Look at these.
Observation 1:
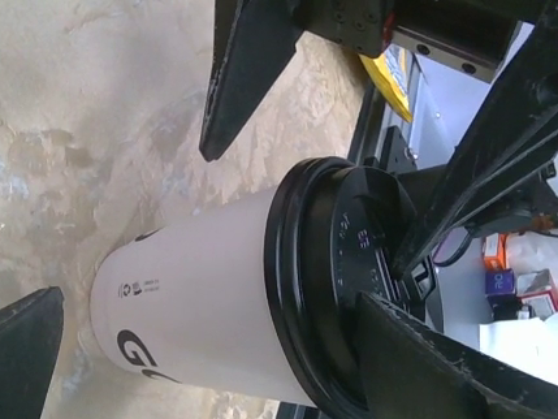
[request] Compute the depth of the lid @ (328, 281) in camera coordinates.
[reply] 5.6 in
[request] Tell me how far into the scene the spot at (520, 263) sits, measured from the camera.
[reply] 32.7 in
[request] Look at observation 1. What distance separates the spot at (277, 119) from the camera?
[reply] 14.9 in
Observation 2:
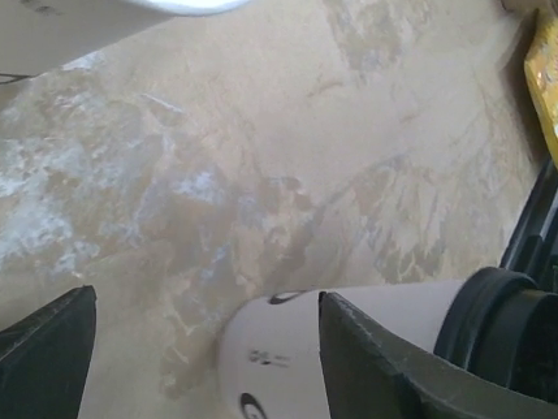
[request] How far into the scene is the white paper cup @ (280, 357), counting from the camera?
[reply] 7.6 in
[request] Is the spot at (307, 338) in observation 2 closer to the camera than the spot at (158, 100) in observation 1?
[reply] yes
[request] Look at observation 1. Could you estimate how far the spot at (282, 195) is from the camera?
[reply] 6.2 in
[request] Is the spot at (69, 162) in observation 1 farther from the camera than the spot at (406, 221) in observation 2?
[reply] no
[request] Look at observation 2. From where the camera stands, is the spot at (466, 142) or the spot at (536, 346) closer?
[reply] the spot at (536, 346)
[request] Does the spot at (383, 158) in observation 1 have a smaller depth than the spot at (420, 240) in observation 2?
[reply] no
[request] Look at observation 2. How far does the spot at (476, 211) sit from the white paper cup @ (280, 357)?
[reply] 11.6 in
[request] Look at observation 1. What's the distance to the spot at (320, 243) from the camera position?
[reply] 5.7 in
